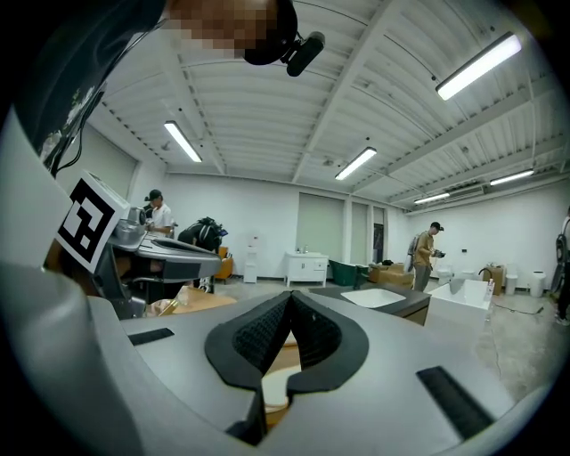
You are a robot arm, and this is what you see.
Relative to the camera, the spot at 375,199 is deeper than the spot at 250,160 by 101 cm.
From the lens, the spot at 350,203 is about 392 cm away.
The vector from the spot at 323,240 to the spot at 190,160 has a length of 420 cm.
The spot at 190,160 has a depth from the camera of 280 cm.
